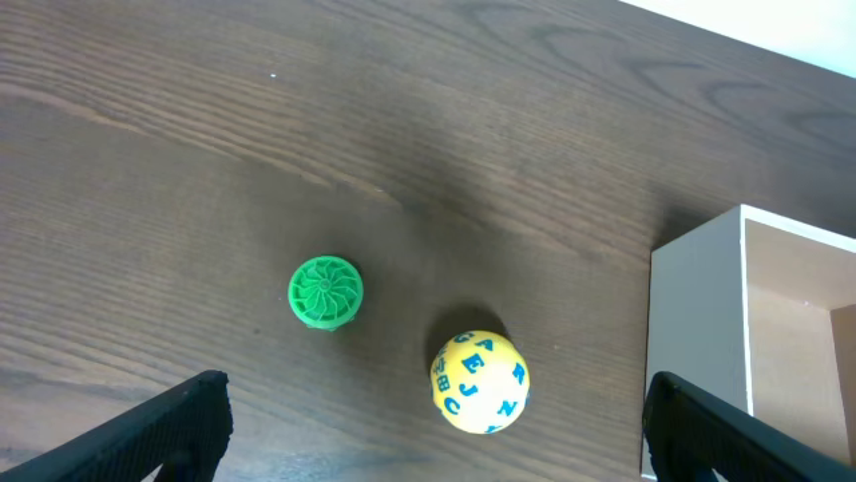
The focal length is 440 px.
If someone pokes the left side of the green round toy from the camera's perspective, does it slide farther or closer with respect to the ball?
Closer
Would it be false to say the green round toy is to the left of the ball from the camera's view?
No
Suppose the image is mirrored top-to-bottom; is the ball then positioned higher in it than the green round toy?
Yes
